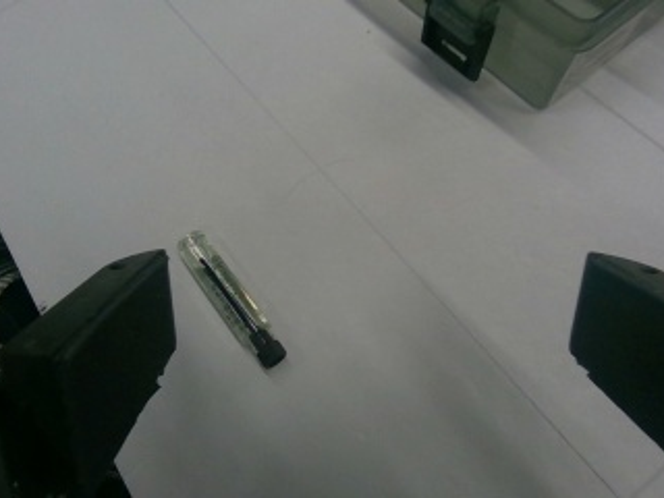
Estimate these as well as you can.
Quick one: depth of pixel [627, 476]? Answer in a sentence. Pixel [627, 476] has a depth from the camera of 12.2 cm.
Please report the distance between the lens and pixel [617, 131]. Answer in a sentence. The distance between the lens and pixel [617, 131] is 15.6 cm.
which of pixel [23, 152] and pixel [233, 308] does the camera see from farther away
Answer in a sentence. Between pixel [23, 152] and pixel [233, 308], the greater distance from the camera belongs to pixel [23, 152].
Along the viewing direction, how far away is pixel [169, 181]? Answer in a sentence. The camera sees pixel [169, 181] at a depth of 16.9 cm.
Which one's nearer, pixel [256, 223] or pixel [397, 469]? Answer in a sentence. In this photo, of pixel [256, 223] and pixel [397, 469], the one closer to the camera is pixel [397, 469].
